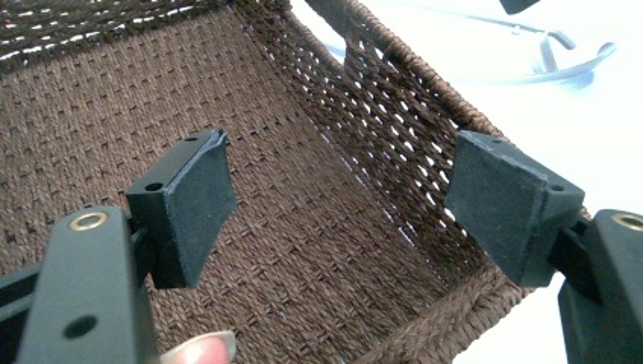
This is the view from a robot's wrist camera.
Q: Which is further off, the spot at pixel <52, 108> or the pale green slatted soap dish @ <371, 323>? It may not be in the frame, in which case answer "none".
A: none
